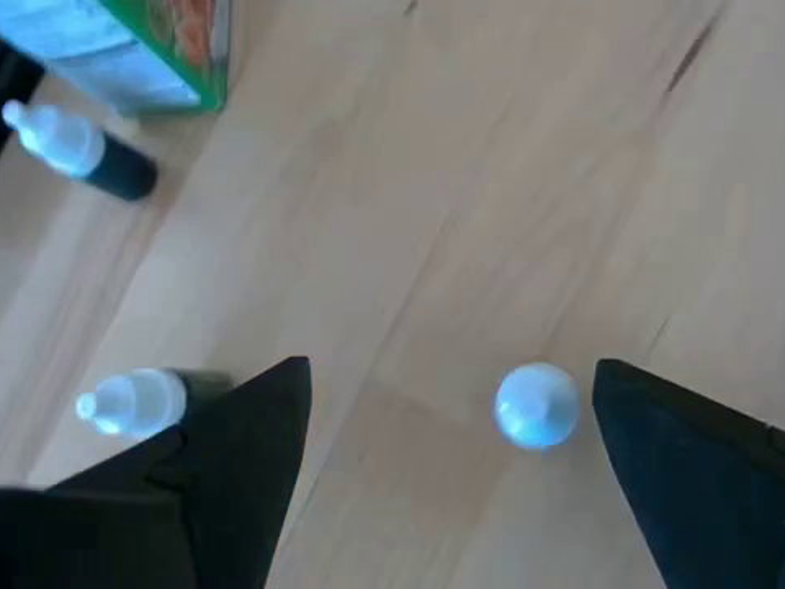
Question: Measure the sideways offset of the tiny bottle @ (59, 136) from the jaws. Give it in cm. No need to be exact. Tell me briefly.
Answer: 11 cm to the left, more or less.

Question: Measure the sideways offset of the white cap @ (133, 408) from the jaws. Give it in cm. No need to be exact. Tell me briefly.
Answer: 8 cm to the left, more or less.

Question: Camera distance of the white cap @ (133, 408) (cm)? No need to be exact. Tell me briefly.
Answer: 13 cm or so.

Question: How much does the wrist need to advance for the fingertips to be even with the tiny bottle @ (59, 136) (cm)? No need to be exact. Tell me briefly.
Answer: Around 7 cm to go.

